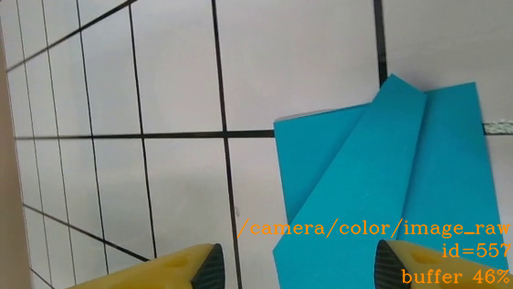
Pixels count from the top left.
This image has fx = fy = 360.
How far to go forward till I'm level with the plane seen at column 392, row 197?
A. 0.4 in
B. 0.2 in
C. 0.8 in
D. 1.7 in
D
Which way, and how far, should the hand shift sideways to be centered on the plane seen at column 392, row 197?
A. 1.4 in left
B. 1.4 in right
B
